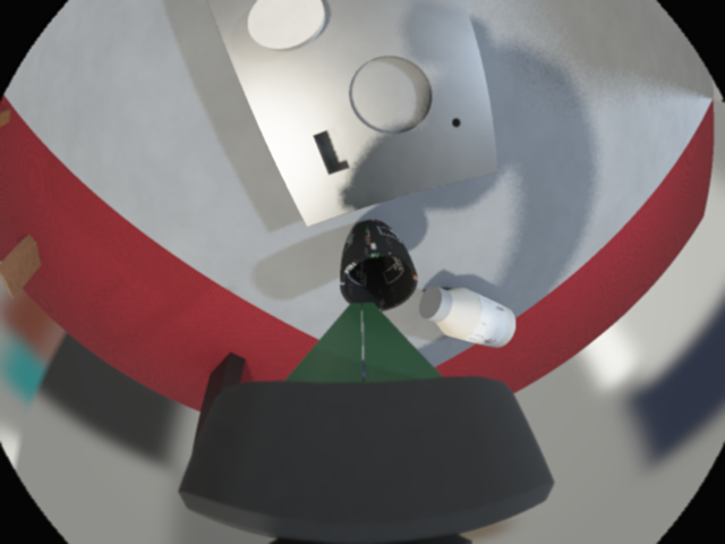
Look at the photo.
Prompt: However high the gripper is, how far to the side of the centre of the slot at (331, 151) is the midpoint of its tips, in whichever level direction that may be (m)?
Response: 0.067

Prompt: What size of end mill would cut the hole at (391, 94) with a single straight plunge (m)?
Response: 0.046

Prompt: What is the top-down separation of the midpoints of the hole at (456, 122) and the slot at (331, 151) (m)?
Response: 0.074

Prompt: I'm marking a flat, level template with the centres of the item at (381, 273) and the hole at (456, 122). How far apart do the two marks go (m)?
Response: 0.105

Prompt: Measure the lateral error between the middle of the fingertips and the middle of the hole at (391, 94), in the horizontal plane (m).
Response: 0.100

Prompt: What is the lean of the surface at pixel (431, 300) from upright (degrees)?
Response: 0

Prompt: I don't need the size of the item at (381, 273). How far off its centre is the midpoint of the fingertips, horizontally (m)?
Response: 0.015

